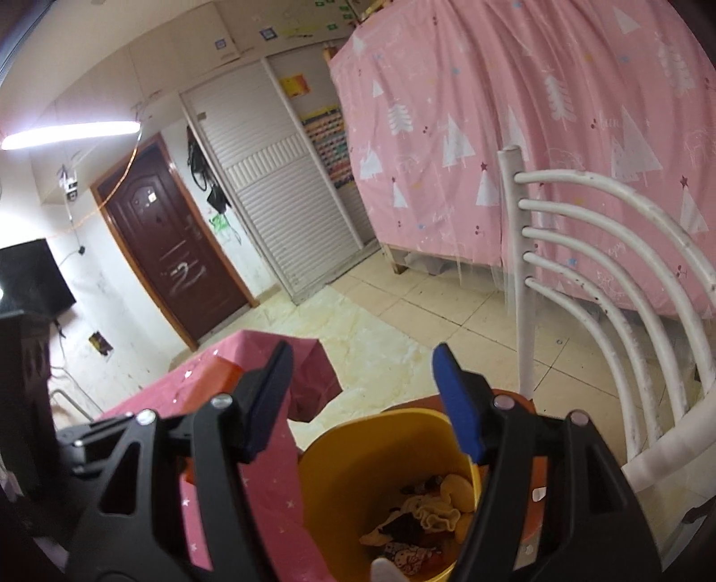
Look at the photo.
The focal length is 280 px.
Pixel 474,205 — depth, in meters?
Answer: 1.043 meters
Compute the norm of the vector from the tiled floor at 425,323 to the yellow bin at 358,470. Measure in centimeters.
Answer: 111.2 centimeters
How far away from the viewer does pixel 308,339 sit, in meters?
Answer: 0.480 meters
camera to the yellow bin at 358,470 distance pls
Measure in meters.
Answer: 0.324 meters
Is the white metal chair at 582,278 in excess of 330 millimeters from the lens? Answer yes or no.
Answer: No
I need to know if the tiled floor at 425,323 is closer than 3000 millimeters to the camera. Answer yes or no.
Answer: Yes
